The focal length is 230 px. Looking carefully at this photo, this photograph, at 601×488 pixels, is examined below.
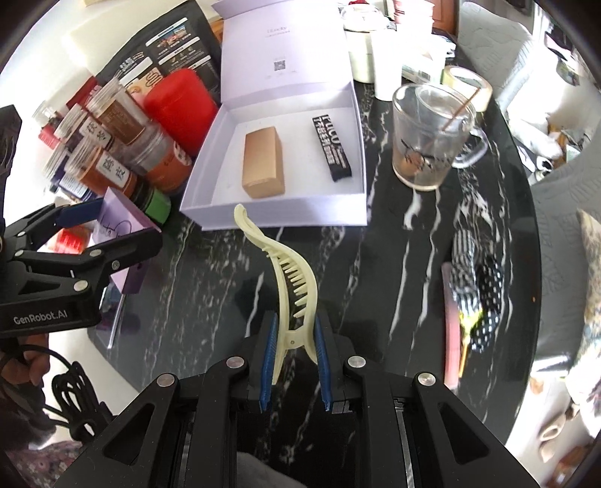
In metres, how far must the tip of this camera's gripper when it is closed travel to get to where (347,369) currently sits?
0.060

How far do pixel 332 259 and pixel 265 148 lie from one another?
0.551ft

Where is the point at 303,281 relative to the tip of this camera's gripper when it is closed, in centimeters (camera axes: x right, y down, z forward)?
(0.3, -2.3, -0.5)

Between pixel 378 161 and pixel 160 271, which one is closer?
pixel 378 161

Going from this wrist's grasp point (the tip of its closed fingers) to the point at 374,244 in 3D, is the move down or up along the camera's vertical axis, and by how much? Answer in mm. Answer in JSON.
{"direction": "up", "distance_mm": 50}

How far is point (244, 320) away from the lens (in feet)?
0.841

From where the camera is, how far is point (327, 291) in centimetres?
24.4

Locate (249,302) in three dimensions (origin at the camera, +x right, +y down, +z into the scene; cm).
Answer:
(-5.4, 5.4, 26.2)

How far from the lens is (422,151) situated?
0.184m

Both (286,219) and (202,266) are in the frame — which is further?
(202,266)

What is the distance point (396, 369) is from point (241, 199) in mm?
286

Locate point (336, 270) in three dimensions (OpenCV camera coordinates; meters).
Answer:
(0.045, 0.015, 0.248)

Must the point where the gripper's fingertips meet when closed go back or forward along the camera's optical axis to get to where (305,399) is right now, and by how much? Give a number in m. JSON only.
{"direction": "forward", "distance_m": 0.083}

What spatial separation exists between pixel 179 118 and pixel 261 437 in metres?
0.458

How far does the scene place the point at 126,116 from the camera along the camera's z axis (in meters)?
0.212

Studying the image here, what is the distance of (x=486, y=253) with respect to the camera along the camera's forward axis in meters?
0.205

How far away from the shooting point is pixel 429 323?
0.670 feet

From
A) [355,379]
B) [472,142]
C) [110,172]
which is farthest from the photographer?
[472,142]

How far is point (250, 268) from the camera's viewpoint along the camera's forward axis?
0.275 meters

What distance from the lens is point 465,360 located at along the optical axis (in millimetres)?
177

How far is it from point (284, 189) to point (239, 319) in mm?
172

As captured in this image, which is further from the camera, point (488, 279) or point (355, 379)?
point (488, 279)

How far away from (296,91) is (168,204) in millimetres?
279

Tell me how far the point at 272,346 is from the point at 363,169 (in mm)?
196

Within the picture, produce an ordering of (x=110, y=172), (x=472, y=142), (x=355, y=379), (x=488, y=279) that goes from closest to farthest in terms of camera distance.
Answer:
(x=355, y=379) → (x=488, y=279) → (x=110, y=172) → (x=472, y=142)

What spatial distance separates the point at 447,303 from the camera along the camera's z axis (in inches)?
7.78

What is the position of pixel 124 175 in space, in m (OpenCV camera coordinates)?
(-0.250, -0.118, 0.255)
